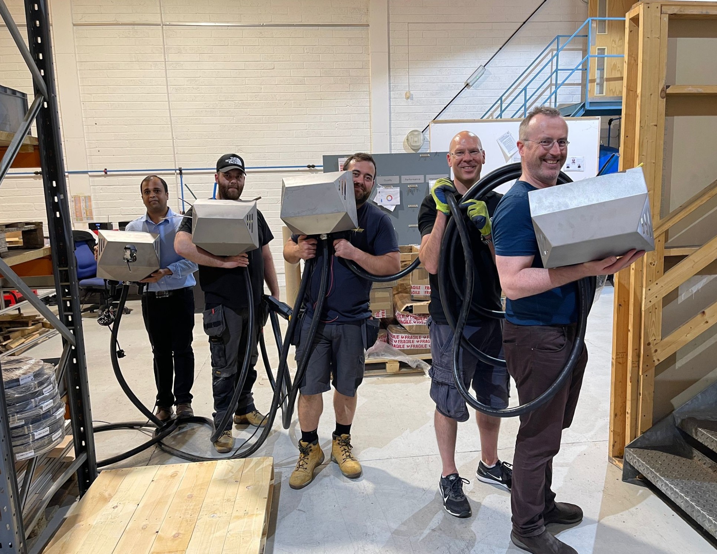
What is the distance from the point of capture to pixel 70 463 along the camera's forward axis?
6.89 ft

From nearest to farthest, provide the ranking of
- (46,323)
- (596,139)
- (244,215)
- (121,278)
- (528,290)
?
(528,290) → (244,215) → (121,278) → (46,323) → (596,139)

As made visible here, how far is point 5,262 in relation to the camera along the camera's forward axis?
5.44 ft

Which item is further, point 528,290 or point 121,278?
point 121,278

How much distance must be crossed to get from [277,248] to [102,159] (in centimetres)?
258

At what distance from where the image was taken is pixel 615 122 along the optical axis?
23.9 feet

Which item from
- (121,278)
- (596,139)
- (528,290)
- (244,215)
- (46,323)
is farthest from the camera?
(596,139)

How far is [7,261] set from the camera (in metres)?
1.74

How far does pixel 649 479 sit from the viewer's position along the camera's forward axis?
217cm

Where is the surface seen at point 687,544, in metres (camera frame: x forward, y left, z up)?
(1.86, -1.25, -1.01)

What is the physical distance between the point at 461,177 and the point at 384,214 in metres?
0.42

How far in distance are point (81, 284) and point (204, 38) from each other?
3529 millimetres

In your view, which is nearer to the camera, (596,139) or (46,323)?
(46,323)

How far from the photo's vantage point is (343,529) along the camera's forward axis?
2.02m

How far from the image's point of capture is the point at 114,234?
8.11 ft

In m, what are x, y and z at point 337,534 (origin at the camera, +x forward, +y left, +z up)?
(1.99, 0.08, -1.04)

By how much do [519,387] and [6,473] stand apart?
1714 millimetres

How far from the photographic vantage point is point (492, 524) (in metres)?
2.01

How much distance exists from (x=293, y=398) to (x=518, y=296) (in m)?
1.21

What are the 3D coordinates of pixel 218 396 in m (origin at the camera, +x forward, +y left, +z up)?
(2.62, 0.75, -0.64)

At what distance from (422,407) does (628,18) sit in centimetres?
236

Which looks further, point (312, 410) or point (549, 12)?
point (549, 12)

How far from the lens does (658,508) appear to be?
2.08 m
